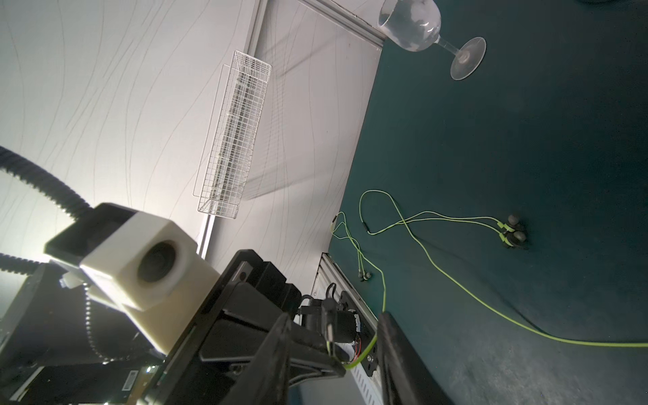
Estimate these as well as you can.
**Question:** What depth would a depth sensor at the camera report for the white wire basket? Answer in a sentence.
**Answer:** The camera is separated from the white wire basket by 0.661 metres.

